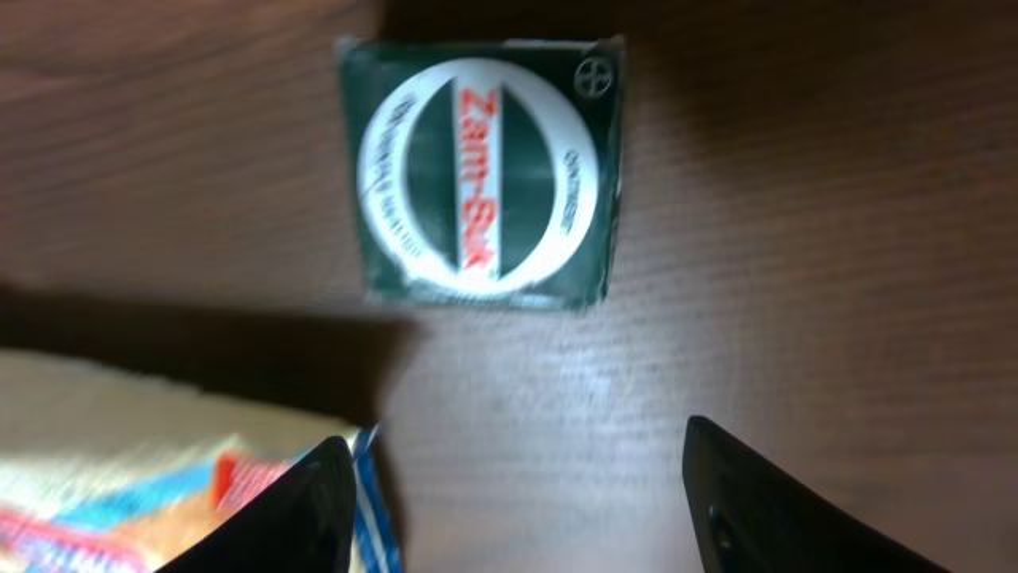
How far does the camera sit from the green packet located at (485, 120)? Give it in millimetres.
113 mm
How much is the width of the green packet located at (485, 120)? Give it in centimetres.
6.2 cm
